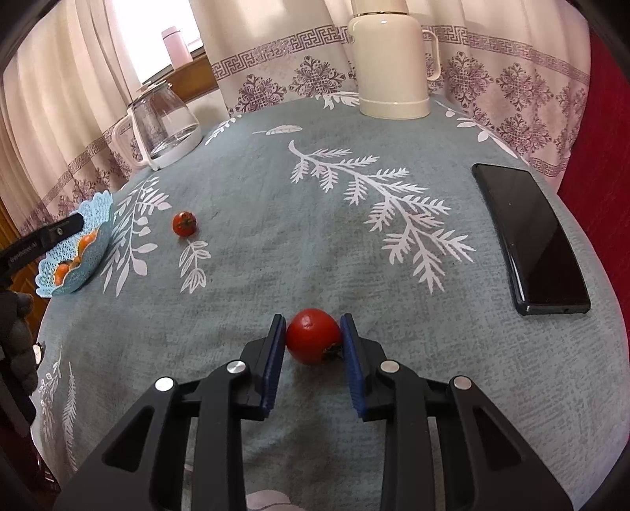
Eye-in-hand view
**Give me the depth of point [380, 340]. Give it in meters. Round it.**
0.12 m

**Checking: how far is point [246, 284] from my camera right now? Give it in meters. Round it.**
0.17 m

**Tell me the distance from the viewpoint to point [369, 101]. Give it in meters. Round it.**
0.32 m

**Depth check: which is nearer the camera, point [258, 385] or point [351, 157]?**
point [258, 385]

